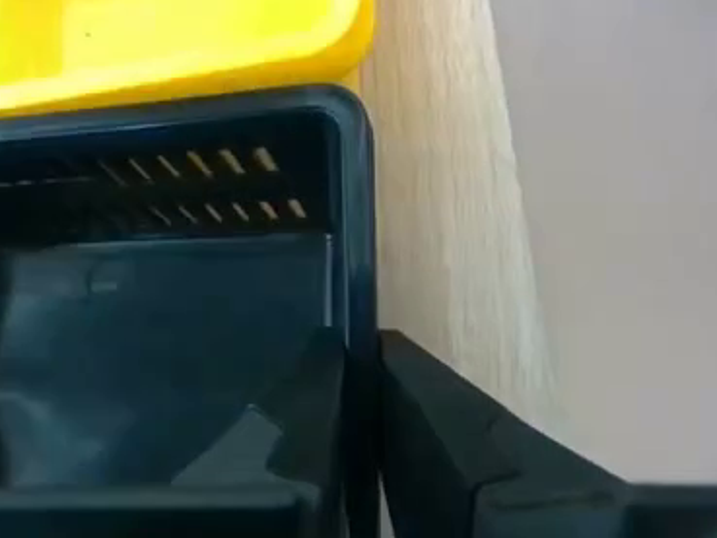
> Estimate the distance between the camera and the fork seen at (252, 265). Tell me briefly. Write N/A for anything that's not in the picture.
N/A
